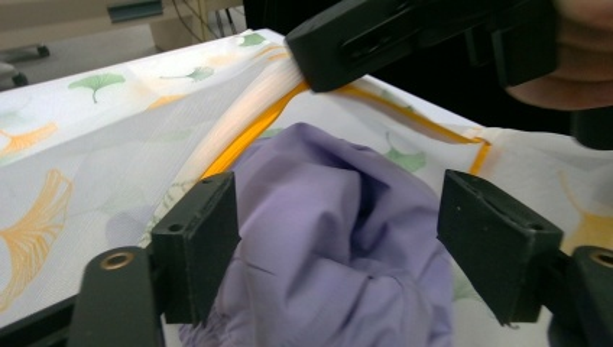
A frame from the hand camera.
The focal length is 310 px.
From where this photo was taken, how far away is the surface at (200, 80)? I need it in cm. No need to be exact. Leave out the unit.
37
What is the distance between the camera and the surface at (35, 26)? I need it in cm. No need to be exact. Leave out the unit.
103
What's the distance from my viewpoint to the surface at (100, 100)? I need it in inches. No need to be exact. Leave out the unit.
13
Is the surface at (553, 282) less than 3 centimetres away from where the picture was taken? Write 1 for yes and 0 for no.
0
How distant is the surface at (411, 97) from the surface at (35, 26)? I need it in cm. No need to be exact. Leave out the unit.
128
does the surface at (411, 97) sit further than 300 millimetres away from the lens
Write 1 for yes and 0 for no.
1
